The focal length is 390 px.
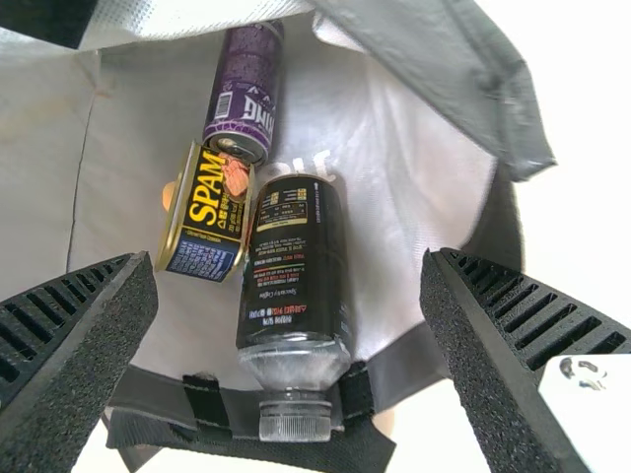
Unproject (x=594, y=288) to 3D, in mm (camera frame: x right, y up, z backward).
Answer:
(201, -38, -277)

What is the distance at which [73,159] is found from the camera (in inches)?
14.20

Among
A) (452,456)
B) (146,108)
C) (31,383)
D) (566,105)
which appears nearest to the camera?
(31,383)

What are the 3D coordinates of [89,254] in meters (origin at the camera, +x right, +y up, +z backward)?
(-0.189, -0.016, -0.320)

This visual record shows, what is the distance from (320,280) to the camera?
238 millimetres

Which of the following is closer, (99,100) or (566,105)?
(566,105)

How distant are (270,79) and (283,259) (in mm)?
170

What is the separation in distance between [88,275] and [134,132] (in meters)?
0.316

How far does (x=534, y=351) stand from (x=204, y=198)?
0.242m

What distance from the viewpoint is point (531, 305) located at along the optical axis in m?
0.082

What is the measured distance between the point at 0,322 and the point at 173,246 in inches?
7.30

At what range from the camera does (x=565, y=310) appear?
80 millimetres

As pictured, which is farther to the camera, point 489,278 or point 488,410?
point 489,278

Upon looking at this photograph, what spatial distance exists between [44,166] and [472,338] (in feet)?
1.326

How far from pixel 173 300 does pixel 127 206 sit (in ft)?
0.349

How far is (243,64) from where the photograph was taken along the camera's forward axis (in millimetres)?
315

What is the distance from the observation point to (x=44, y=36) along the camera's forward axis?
101 mm

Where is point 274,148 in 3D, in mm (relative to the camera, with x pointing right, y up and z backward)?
(-37, 79, -349)

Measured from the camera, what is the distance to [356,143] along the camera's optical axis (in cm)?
33.3

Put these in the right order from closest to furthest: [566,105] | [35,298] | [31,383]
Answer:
[31,383]
[35,298]
[566,105]

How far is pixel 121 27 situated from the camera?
0.109 m

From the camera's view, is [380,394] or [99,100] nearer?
[380,394]

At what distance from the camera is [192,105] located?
37.7 centimetres
